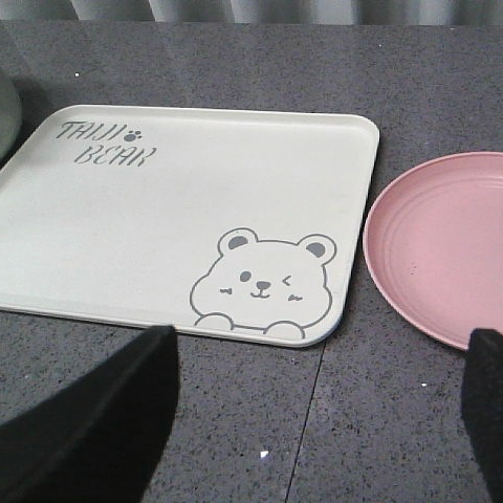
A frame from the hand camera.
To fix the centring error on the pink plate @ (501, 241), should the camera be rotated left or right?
right
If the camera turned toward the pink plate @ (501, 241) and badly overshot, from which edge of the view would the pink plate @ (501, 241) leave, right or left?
left
